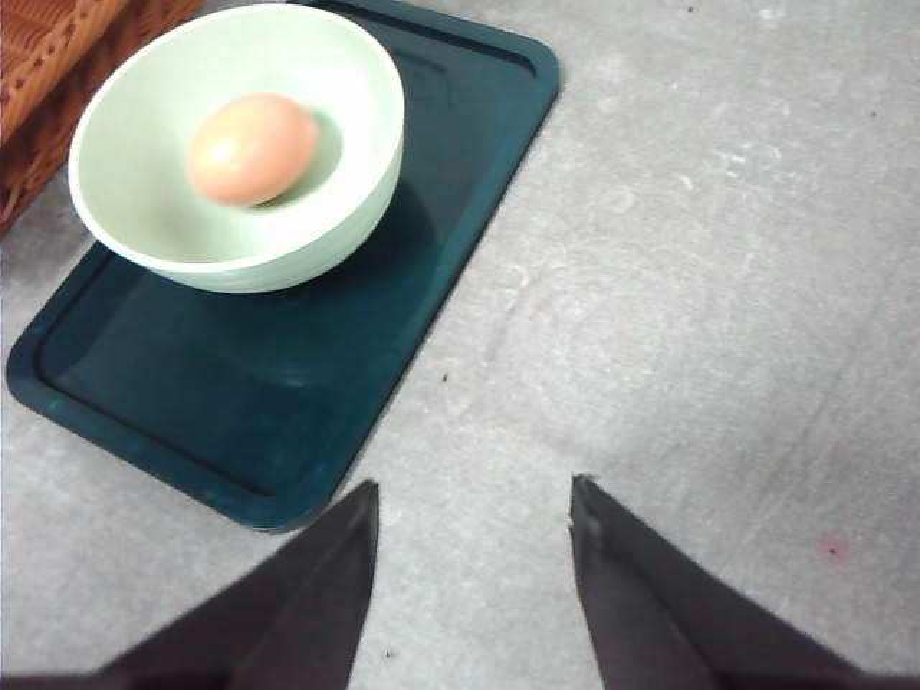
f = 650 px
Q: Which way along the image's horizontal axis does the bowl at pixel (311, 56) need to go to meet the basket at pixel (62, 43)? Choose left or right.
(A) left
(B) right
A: A
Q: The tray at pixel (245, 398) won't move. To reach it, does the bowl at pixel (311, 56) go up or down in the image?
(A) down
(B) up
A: A
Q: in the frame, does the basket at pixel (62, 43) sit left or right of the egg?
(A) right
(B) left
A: B
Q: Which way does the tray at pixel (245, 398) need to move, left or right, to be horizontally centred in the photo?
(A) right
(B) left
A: A
